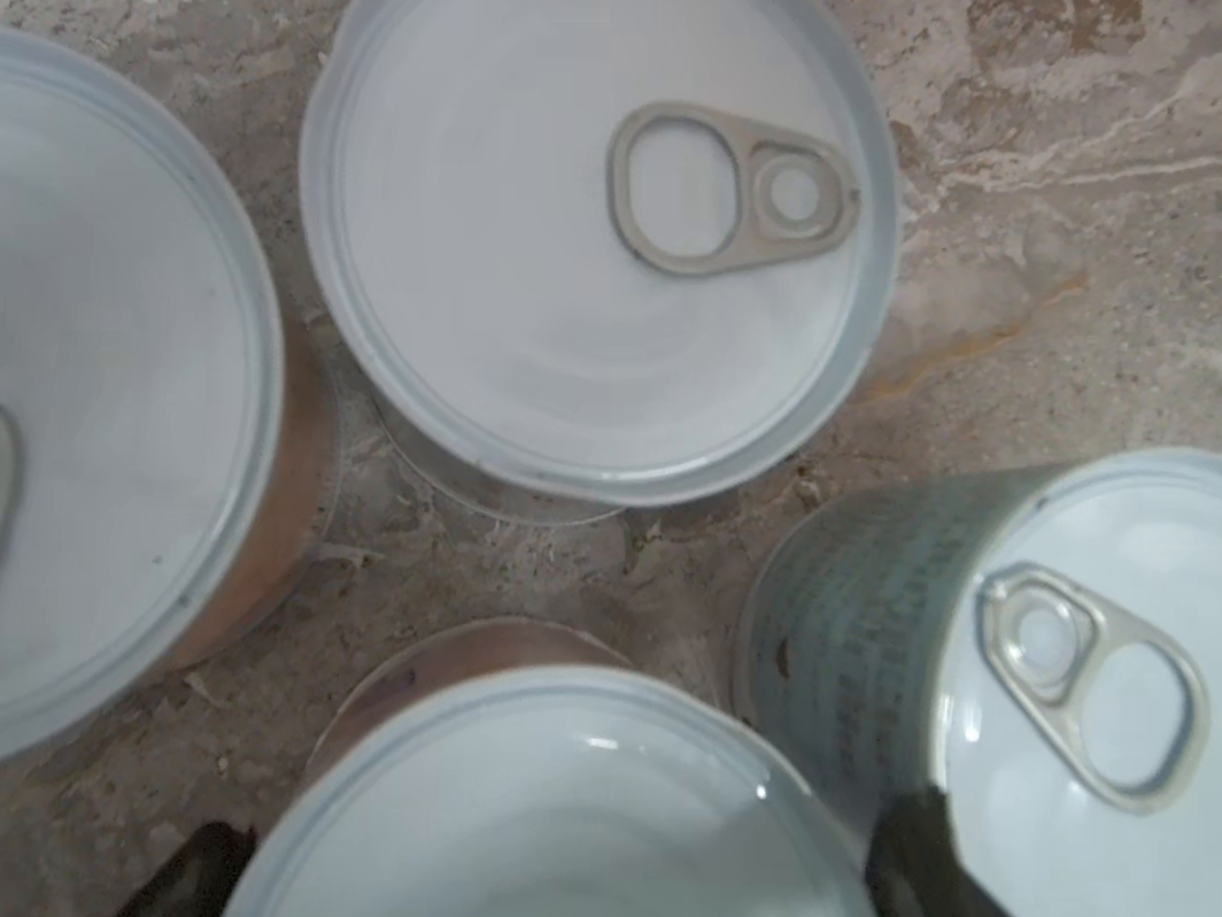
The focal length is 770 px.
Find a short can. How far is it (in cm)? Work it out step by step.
Location: (518, 827)
Edges: (258, 849), (850, 849)
Size in the image = 850 - 258 = 592 px
True size ≈ 6.3 cm
Depth = focal length · true size / size in the image = 770 · 6.3 / 592 = 8.2 cm
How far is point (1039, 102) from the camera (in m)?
0.18
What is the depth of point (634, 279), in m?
0.10
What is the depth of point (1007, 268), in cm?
17.3
